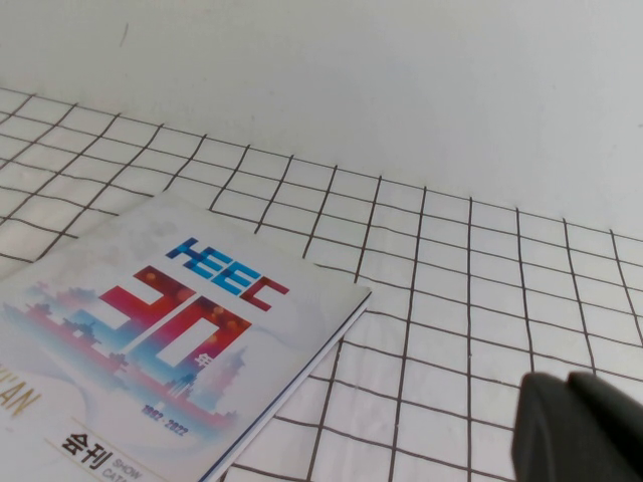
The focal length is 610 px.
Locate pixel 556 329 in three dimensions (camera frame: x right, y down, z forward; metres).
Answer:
(0.189, 0.061, 0.492)

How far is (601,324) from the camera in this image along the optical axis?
1.657 feet

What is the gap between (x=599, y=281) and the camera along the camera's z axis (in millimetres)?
551

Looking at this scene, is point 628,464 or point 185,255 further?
point 185,255

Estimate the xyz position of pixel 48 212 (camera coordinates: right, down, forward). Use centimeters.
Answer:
(-22.0, -3.4, 49.9)

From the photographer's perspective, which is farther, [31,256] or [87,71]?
[87,71]

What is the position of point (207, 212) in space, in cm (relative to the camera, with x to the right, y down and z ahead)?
(-9.8, -3.6, 52.9)

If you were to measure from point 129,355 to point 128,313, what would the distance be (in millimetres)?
38

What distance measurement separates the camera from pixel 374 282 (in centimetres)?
49.9

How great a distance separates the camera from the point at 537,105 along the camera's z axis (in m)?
0.553

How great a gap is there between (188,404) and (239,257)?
147 mm

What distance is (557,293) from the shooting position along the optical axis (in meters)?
0.528

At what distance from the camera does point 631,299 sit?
538mm

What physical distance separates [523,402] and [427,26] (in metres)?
0.470

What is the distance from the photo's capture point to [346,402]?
401 millimetres

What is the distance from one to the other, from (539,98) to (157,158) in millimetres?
357

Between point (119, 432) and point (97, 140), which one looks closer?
point (119, 432)

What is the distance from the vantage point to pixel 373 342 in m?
0.447

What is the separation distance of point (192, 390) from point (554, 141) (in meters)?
0.401

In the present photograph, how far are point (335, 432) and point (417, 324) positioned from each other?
0.403 feet

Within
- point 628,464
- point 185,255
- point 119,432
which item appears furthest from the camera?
point 185,255

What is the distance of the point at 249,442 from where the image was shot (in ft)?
1.204

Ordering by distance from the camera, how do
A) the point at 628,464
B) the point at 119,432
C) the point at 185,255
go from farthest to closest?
1. the point at 185,255
2. the point at 119,432
3. the point at 628,464
